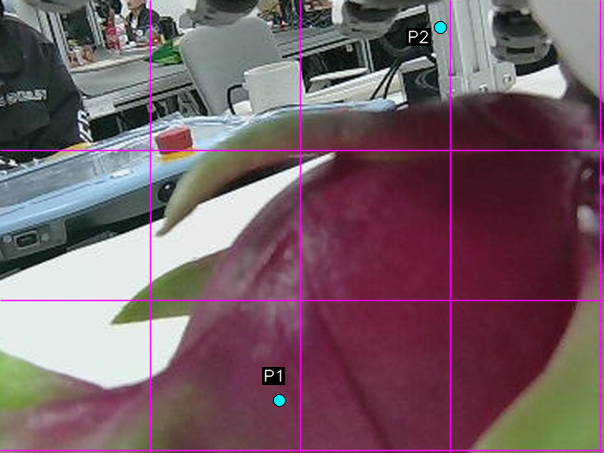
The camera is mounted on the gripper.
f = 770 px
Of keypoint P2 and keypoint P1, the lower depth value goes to keypoint P1.
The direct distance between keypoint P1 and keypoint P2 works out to 56.2 centimeters.
